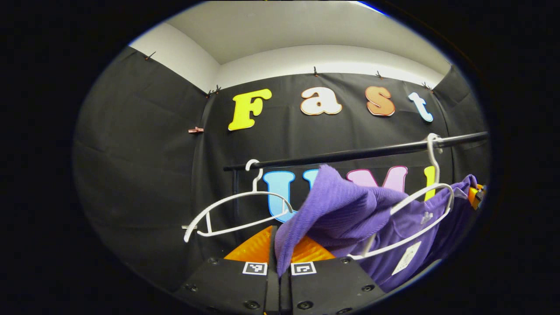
Operator: At what distance from the camera does the spot at pixel (261, 219) appear (m)? Return JSON.
Robot: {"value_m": 0.650}
Operator: In this picture, how far from the camera is the black rail located at (349, 153) (m)? Return JSON.
Robot: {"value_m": 0.223}
Operator: Estimate depth: the spot at pixel (181, 178). Use m. Return JSON.
Robot: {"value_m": 0.694}
